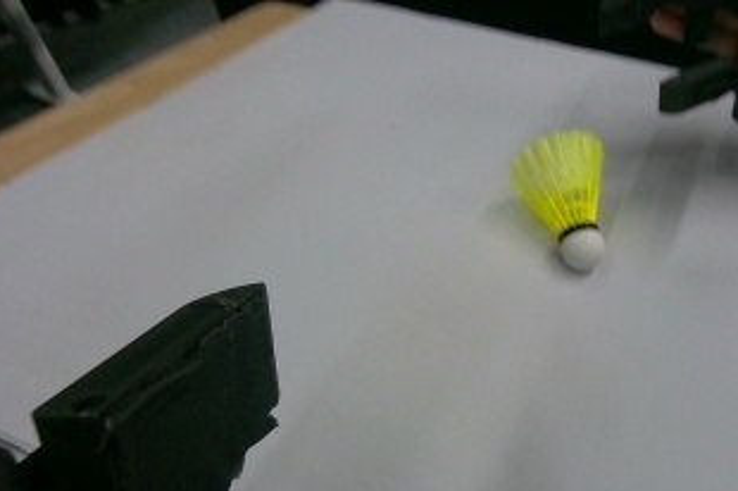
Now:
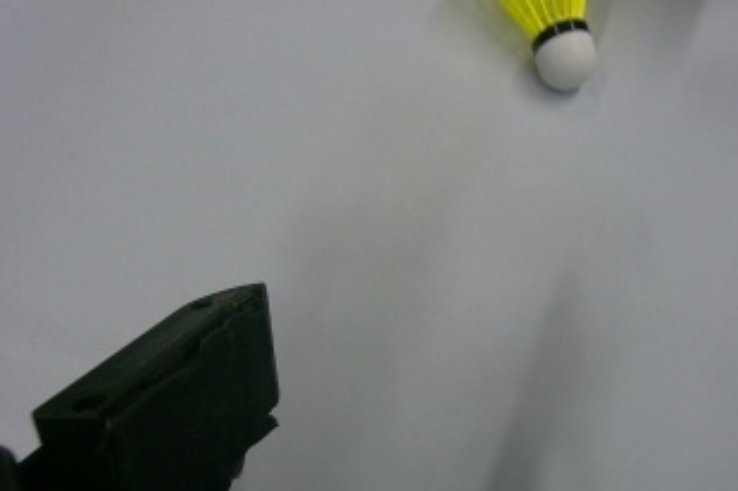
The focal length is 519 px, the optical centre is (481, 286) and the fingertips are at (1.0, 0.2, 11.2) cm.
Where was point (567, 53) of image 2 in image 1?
[584, 243]
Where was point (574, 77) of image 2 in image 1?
[588, 261]
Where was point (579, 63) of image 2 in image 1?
[592, 251]
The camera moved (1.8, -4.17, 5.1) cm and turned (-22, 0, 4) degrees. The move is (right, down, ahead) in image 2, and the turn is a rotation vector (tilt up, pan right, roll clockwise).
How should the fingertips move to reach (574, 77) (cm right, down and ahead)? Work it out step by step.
In image 1: (588, 261)
Lens distortion: small
Corrected for the turn = (588, 261) rotated by (22, 0, -4) degrees = (589, 38)
Disparity in y = 38 - 77 = -39 px
Pixels from centre = 38 - 286 = -248 px
Depth = (focal length · move down - pixels from centre · move ahead) / disparity = (519 · (-4.17) - (-248) · 5.1) / (-39) = (-2164.23 - (-1264.8)) / (-39) = -899.43 / (-39) = 23.1 cm
Right of the camera = (x - centre x) · depth / focal length = (574 - 481) · 23.1 / 519 = 4.1 cm
Down from the camera = (y - centre y) · depth / focal length = (77 - 286) · 23.1 / 519 = -9.3 cm
Offset = (right, down, depth) - fingertips = (4.1, -9.3, 23.1) - (1.0, 0.2, 11.2) = (3.1, -9.5, 11.9) cm
Between the fingers? no
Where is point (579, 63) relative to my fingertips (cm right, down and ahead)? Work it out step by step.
In image 1: (592, 251)
Lens distortion: small
Corrected for the turn = (592, 251) rotated by (22, 0, -4) degrees = (594, 26)
Disparity in y = 26 - 63 = -37 px
Pixels from centre = 26 - 286 = -260 px
Depth = (focal length · move down - pixels from centre · move ahead) / disparity = (519 · (-4.17) - (-260) · 5.1) / (-37) = (-2164.23 - (-1326)) / (-37) = -838.23 / (-37) = 22.7 cm
Right of the camera = (x - centre x) · depth / focal length = (579 - 481) · 22.7 / 519 = 4.3 cm
Down from the camera = (y - centre y) · depth / focal length = (63 - 286) · 22.7 / 519 = -9.8 cm
Offset = (right, down, depth) - fingertips = (4.3, -9.8, 22.7) - (1.0, 0.2, 11.2) = (3.3, -10.0, 11.5) cm
Between the fingers? no
